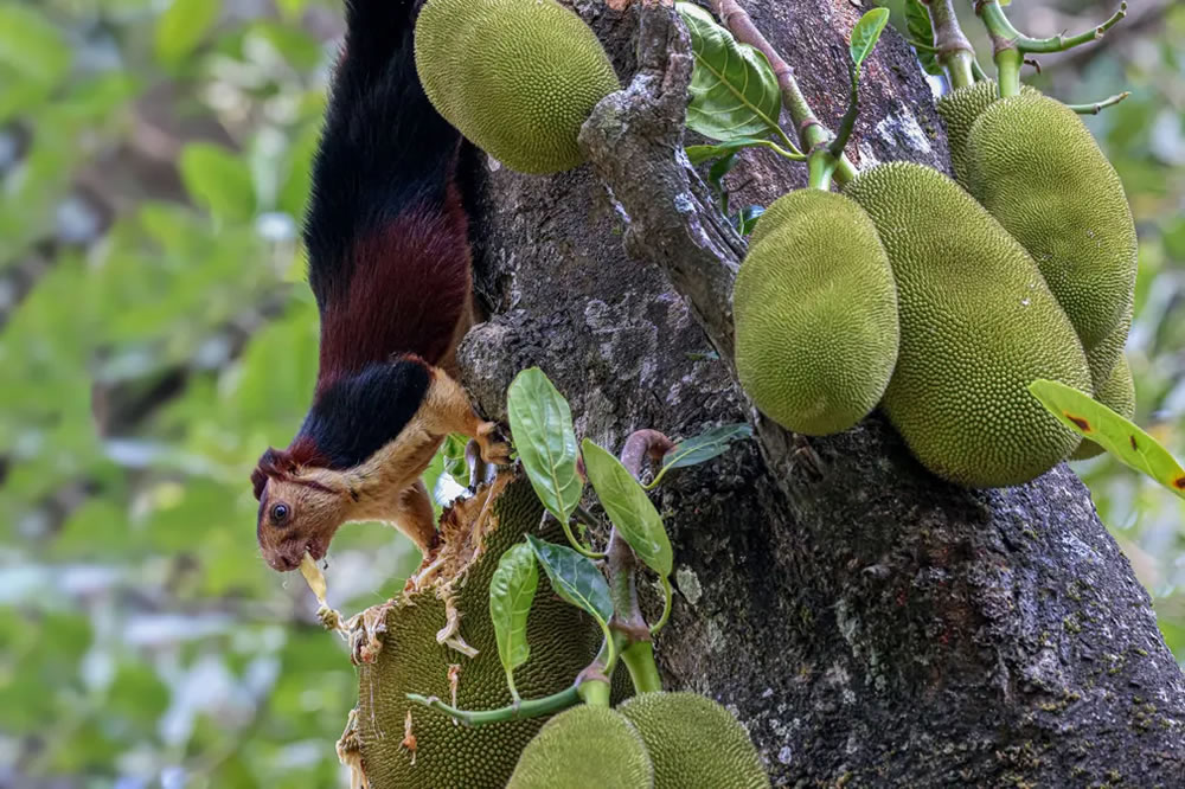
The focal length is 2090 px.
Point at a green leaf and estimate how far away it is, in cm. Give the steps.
Pixel: (513, 607)
Edge pixels: (514, 700), (519, 543)
Apparent span = sqrt((519 - 514)^2 + (700 - 543)^2) = 157 px
True span ≈ 12.7 cm
Depth = focal length * true span / apparent span = 2090 * 12.7 / 157 = 169.1 cm
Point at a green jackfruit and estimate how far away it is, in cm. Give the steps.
Pixel: (969, 333)
Edge pixels: (913, 165), (1019, 482)
Apparent span = sqrt((1019 - 913)^2 + (482 - 165)^2) = 334 px
True span ≈ 26.5 cm
Depth = focal length * true span / apparent span = 2090 * 26.5 / 334 = 165.8 cm
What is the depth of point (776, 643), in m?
1.787
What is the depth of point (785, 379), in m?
1.565
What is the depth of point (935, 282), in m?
1.652
